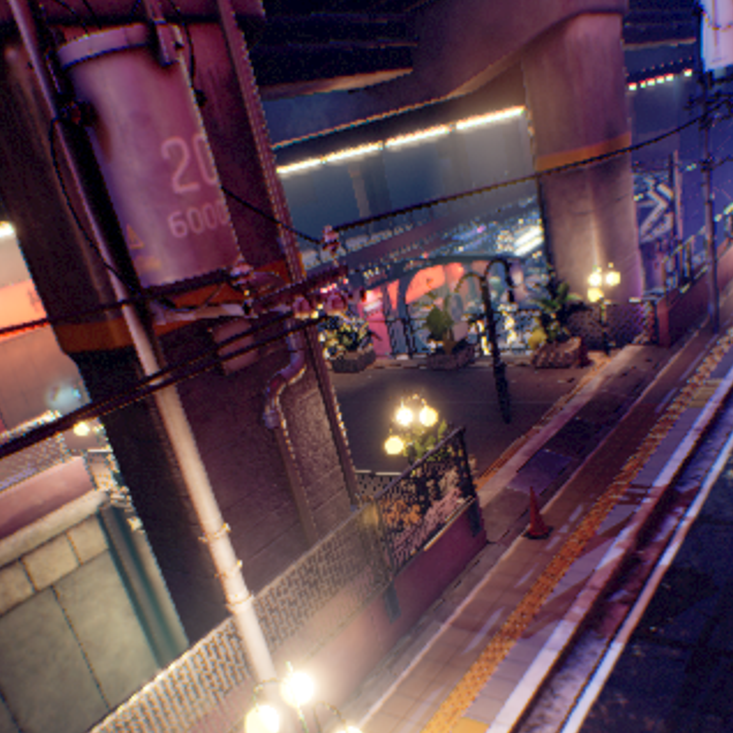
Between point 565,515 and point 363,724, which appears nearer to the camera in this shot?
point 363,724

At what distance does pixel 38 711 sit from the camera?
53.7 feet

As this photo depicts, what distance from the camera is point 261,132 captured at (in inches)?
381

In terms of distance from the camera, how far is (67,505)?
17406 millimetres

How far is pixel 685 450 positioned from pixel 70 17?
11.4m

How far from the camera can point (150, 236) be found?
18.0ft

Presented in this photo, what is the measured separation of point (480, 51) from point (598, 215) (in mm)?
4876

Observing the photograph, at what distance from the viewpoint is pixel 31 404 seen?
82.6ft

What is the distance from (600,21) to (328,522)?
1483 centimetres

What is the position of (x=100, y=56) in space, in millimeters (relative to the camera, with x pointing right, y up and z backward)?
(-1722, 1963, -5185)

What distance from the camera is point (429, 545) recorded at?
1033 cm

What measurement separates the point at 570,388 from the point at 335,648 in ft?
34.2

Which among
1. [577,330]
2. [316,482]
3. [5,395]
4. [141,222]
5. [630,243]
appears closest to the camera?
[141,222]

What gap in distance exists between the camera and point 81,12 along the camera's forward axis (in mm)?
8076

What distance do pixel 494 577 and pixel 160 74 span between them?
8.14 metres

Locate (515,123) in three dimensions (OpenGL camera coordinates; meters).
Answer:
(15.94, 25.11, -82.36)

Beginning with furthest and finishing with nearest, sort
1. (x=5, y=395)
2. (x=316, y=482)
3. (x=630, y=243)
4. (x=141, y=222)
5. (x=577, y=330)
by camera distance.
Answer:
(x=5, y=395)
(x=630, y=243)
(x=577, y=330)
(x=316, y=482)
(x=141, y=222)

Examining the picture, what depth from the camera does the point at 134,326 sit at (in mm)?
6288

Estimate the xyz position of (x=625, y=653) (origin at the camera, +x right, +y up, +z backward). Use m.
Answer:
(3.26, -3.62, -8.76)

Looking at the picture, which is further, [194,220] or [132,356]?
[132,356]

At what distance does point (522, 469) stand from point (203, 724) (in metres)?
7.89

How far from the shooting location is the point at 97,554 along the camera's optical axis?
1778 centimetres

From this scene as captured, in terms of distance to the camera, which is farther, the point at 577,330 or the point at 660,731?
the point at 577,330
